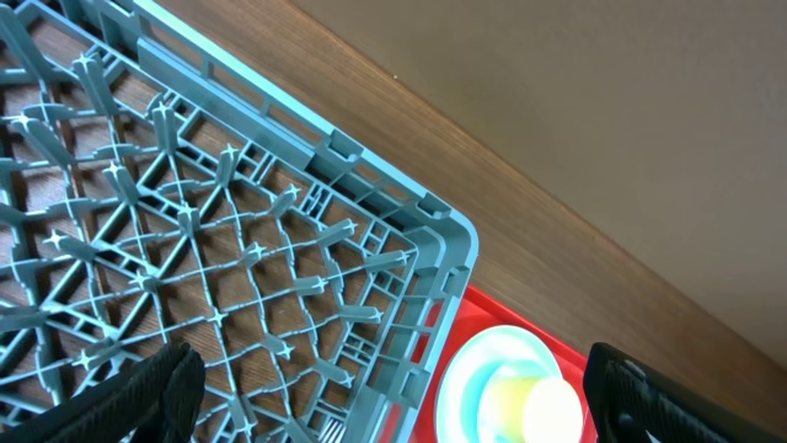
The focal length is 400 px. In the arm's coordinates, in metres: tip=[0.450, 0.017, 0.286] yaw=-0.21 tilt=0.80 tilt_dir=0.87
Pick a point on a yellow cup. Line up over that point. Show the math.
Yellow cup: at (529, 407)
Going straight down, the gripper lands at: (246, 328)
Gap right in the picture ≈ 0.242 m
Gap up in the picture ≈ -0.068 m
Picture right, in the arm's axes = (cos(yaw), sin(yaw)) = (cos(-0.21), sin(-0.21)) = (0.978, -0.208)
Picture up, in the arm's axes = (-sin(yaw), cos(yaw)) = (0.208, 0.978)
Move = gap right × picture right + gap up × picture up = 0.242 × (0.978, -0.208) + (-0.068) × (0.208, 0.978) = (0.223, -0.117) m
Goal = tip + move = (0.450, 0.017) + (0.223, -0.117) = (0.673, -0.100) m
Distance to move = √(0.223² + (-0.117)²) = 0.252 m
Lined up to begin with (within 0.02 m)? 0.252 ≥ 0.02, so no
